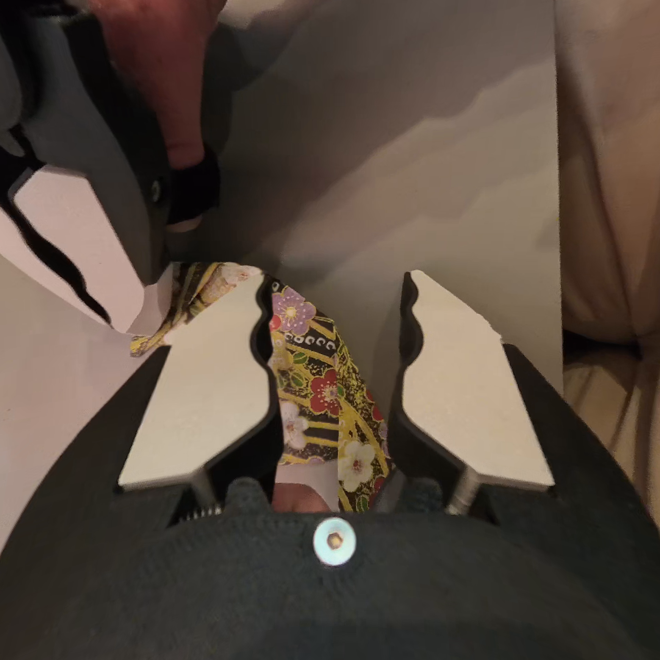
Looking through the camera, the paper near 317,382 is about 14.9 centimeters away.
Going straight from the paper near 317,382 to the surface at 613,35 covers 21.8 centimeters.
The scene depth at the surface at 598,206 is 17.0 centimeters.
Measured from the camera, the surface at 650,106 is 14.9 centimeters away.
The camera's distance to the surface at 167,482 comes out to 6.3 centimeters.
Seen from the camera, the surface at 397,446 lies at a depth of 7.5 centimeters.
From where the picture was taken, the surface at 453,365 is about 8.5 centimeters away.
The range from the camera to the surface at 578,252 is 18.5 centimeters.
